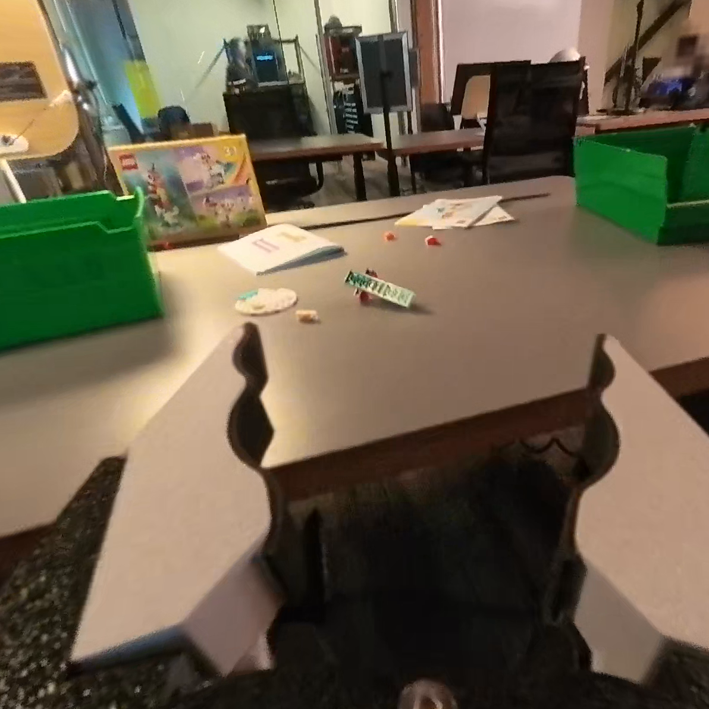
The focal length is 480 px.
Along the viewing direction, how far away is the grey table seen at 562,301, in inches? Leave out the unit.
17.4
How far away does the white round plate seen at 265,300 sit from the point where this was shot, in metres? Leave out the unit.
0.531
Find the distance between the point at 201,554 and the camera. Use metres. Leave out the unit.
0.072
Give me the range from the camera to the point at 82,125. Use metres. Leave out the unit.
0.942
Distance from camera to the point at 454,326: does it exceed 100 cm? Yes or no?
no
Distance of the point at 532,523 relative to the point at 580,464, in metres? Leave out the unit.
0.206
